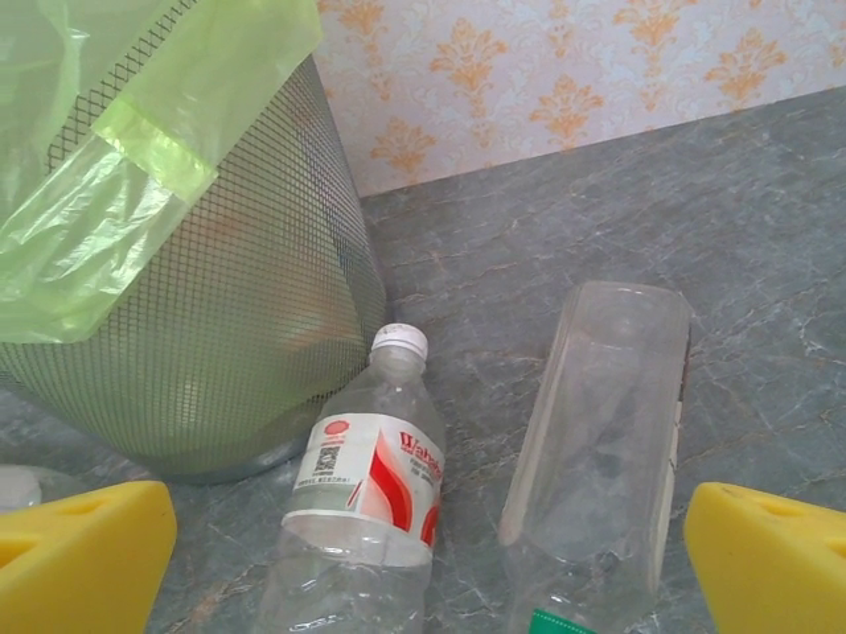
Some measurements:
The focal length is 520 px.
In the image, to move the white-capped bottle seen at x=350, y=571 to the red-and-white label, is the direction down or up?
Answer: Up
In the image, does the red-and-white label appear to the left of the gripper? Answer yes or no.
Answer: Yes
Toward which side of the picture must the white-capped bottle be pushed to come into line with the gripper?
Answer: Right
